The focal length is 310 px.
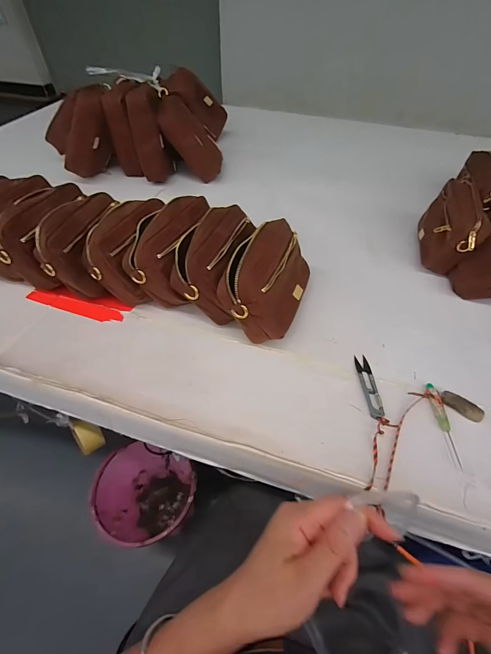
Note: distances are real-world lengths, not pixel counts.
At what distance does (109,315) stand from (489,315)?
2.179 feet

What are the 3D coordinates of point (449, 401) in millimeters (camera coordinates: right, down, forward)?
(279, 102, 419)

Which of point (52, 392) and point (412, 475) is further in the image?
point (52, 392)

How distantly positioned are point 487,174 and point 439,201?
12.8cm

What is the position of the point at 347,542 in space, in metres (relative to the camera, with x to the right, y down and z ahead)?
(0.073, 0.154, 0.219)

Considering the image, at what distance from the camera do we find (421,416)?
41.1cm

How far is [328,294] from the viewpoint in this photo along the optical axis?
1.898ft

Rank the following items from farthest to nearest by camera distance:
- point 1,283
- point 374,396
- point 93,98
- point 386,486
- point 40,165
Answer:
point 40,165
point 93,98
point 1,283
point 374,396
point 386,486

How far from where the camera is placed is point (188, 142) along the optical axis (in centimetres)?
77.3

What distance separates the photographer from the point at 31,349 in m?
0.463

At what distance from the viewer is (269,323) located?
441 mm

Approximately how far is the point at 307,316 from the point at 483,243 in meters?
0.342

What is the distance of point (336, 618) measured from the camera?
0.402 meters

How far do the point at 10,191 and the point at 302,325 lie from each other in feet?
1.919

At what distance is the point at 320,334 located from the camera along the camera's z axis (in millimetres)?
512

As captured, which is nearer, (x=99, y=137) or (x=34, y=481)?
(x=99, y=137)

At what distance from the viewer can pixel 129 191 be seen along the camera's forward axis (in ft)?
2.634

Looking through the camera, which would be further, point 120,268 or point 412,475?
point 120,268

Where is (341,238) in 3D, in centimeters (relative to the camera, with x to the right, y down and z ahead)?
(22.4, -20.8, 71.9)

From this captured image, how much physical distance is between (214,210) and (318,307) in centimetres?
24.6

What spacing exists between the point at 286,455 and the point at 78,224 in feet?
1.568

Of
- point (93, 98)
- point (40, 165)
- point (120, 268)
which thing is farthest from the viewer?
point (40, 165)

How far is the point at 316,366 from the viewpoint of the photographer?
1.546 feet
